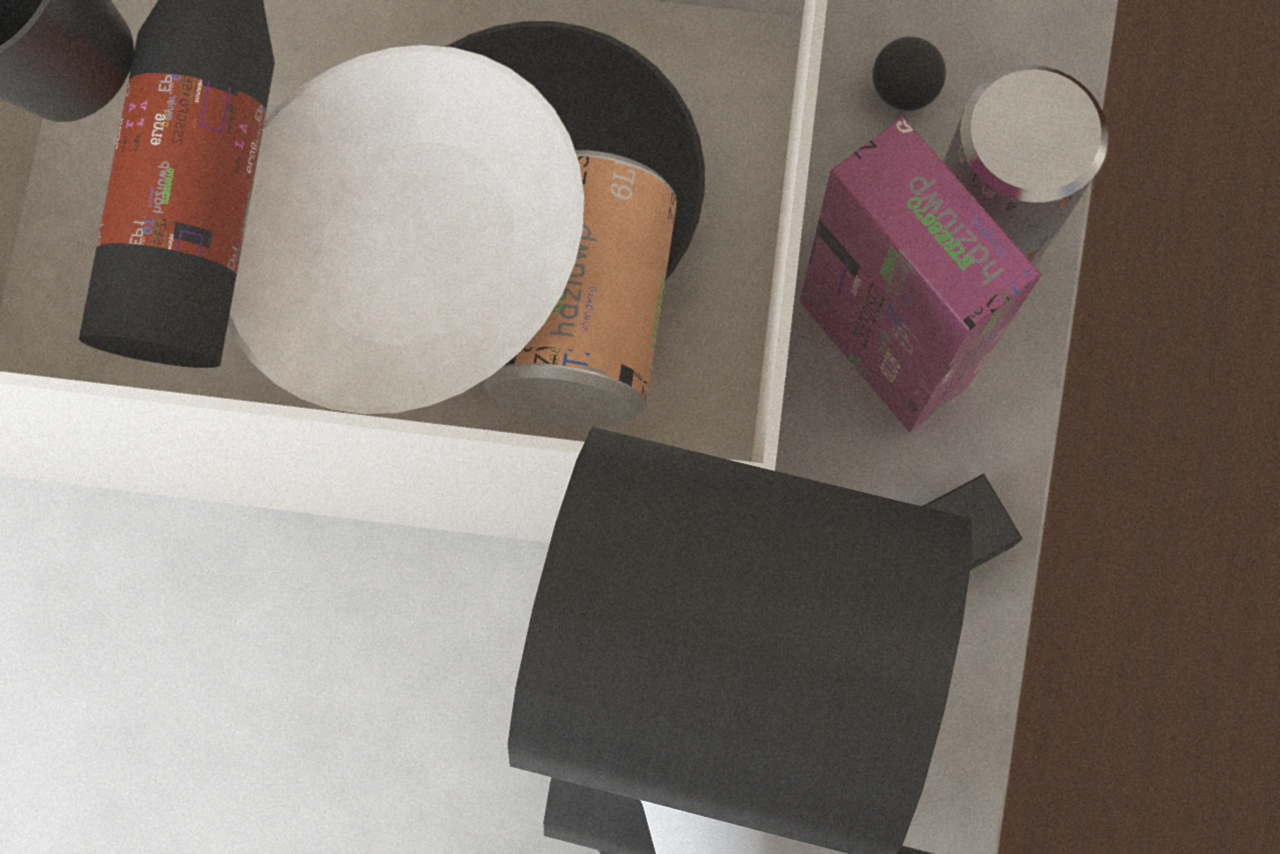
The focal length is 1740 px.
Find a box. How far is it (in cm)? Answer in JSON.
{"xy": [911, 274], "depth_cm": 71.1}
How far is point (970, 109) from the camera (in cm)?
78.2
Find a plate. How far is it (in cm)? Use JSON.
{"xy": [404, 230], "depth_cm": 79.0}
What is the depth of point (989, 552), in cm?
82.9
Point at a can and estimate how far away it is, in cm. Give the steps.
Position in the image: (600, 306)
Endpoints: (553, 423), (652, 170)
Apparent size = √((652 - 553)² + (423 - 170)²) = 272 px
Physical size ≈ 12.4 cm
Distance from the camera = focal length × physical size / apparent size = 1740 × 12.4 / 272 = 79.3 cm
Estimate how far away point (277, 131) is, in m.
0.799
